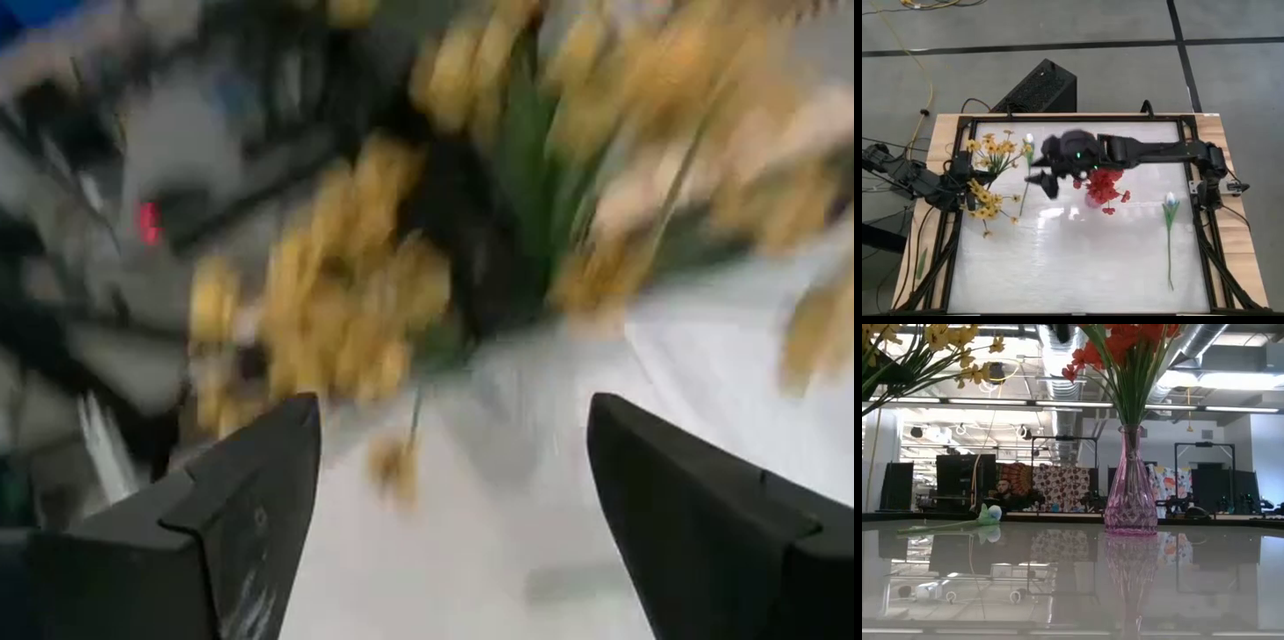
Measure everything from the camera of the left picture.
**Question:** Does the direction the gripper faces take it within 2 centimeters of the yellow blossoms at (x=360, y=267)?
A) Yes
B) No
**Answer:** B)

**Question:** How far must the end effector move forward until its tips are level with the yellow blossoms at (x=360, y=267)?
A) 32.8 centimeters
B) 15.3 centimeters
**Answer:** B)

